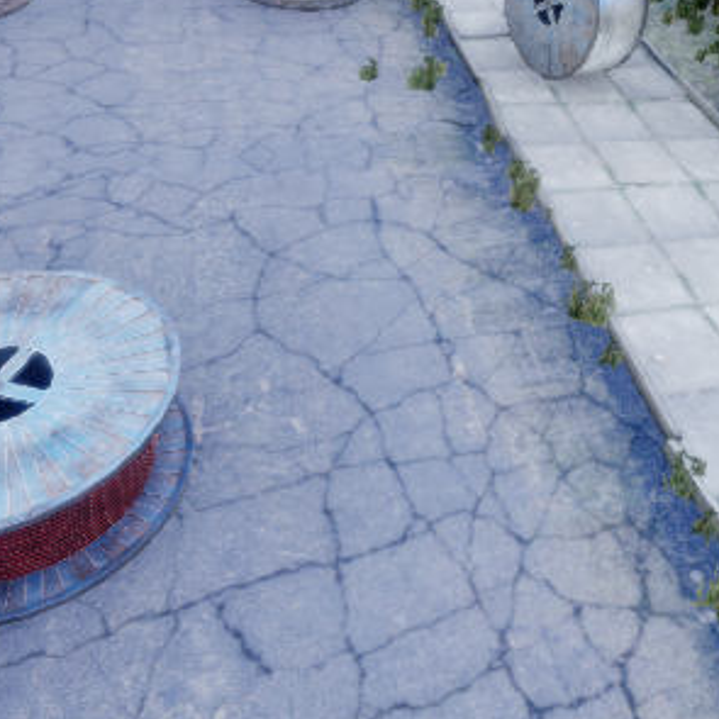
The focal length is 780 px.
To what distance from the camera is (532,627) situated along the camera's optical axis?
202 inches

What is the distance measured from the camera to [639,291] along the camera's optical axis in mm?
7240

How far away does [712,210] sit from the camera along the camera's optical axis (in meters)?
8.17

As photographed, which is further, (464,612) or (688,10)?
(688,10)

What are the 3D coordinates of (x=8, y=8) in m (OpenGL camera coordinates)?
(-4.59, 4.75, -10.85)

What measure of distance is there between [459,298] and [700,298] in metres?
2.39

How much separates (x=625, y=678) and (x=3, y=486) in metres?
3.71

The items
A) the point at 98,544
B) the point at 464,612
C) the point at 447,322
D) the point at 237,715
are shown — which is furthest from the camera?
the point at 447,322

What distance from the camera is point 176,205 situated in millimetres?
8044

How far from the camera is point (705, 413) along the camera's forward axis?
6232 millimetres

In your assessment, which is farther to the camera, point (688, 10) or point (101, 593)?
point (688, 10)

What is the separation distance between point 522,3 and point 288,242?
5.39 metres

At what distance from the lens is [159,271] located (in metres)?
7.38

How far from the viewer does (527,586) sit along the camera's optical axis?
209 inches

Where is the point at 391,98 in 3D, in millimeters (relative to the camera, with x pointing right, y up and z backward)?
(414, 3350, -9686)

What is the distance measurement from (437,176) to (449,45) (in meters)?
3.52

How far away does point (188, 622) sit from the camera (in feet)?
17.3

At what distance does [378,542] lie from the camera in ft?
18.2

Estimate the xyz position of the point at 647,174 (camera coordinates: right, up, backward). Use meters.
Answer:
(3.42, 2.19, -8.62)

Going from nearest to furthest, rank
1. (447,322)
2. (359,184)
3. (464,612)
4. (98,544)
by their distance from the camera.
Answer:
(464,612) < (98,544) < (447,322) < (359,184)

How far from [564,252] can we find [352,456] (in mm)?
2998

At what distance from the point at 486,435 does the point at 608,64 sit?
6.32 meters

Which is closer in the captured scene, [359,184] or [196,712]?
[196,712]
